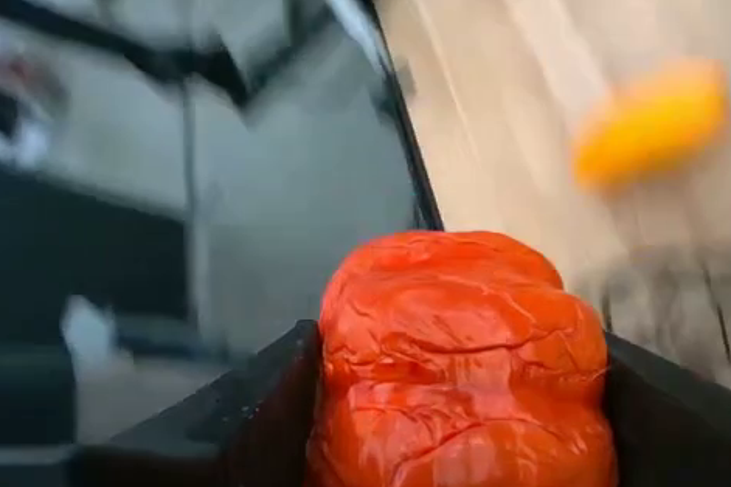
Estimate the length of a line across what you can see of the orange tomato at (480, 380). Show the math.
Physical size ~ 5.0 cm
Opposite edges: (322, 380), (604, 380)
Size in pixels = 604 - 322 = 282 px
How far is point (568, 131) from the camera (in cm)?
45.0
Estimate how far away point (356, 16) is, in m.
0.62
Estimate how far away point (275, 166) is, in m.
2.12
